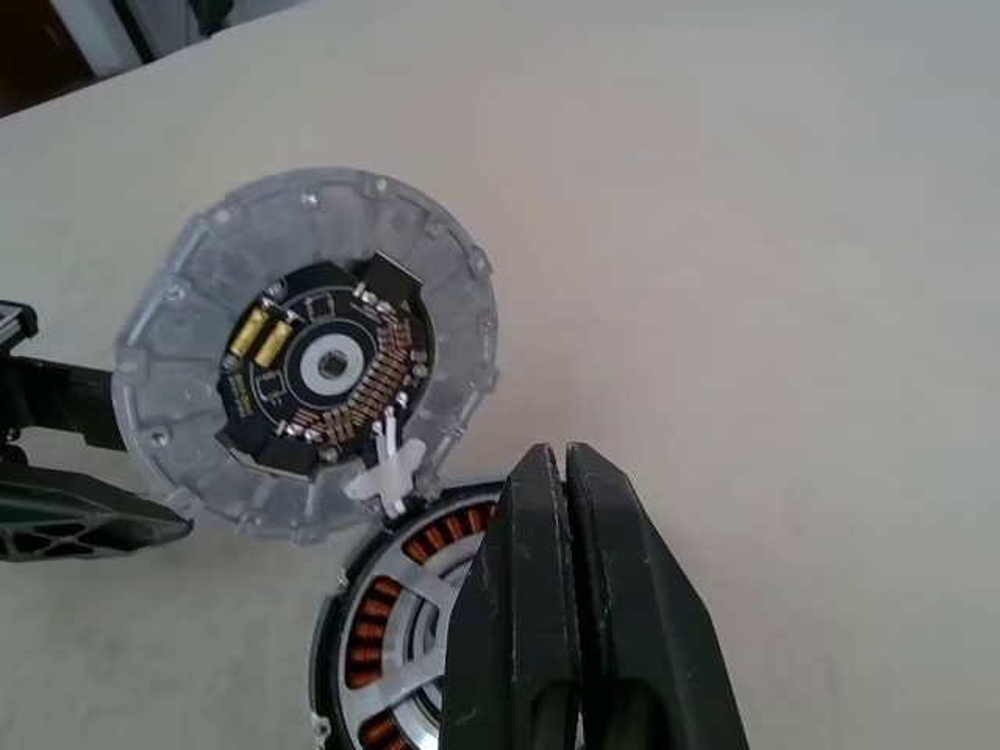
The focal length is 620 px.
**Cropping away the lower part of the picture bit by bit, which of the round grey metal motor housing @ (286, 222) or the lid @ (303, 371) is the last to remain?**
the round grey metal motor housing

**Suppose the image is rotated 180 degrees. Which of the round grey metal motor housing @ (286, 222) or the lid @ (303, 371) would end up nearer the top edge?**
the lid

